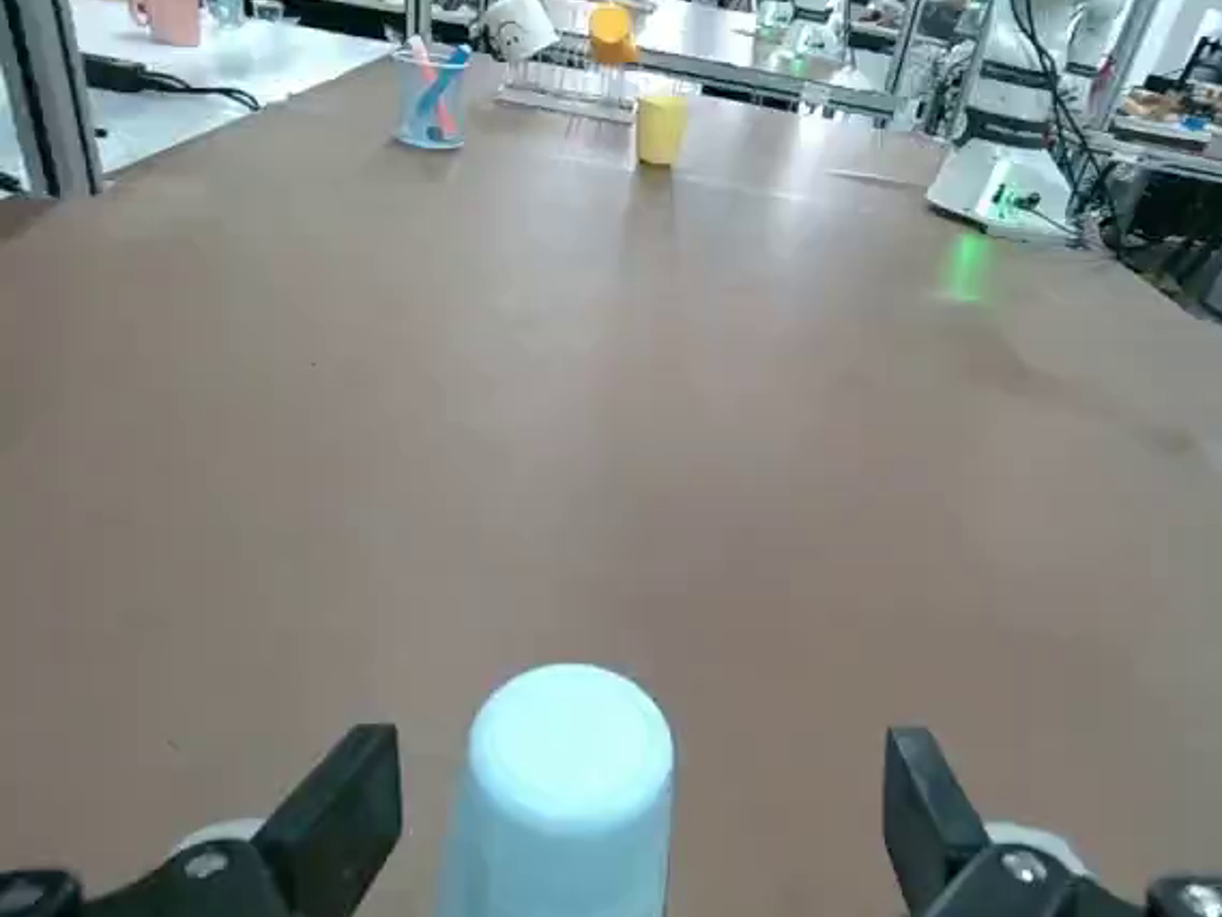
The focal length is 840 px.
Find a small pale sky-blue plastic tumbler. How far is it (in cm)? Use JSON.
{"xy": [555, 849], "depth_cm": 22.0}
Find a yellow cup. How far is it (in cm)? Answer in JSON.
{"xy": [660, 119], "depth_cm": 115.0}
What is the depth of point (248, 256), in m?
0.670
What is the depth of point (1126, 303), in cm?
100.1
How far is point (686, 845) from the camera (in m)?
0.305
